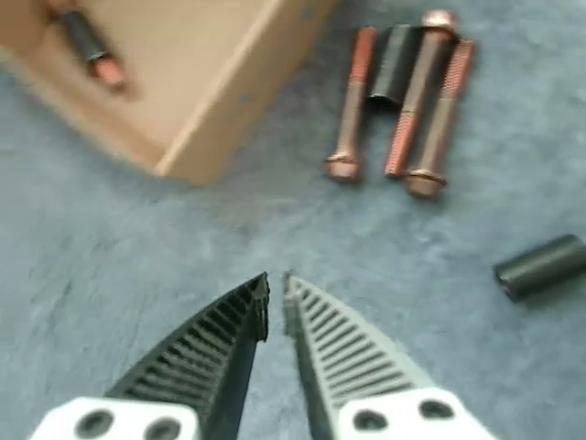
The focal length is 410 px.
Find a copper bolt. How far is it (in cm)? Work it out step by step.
Pixel: (426, 181)
Opposite edges: (420, 196), (475, 50)
Size in the image = √((475 - 420)² + (196 - 50)²) = 156 px
Actual size ≈ 7.4 cm
Distance from the camera = focal length × actual size / size in the image = 410 × 7.4 / 156 = 19.4 cm
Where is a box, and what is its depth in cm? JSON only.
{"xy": [208, 63], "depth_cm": 22.5}
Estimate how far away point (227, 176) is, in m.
0.220
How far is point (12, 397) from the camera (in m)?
0.248
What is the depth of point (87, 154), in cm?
24.1
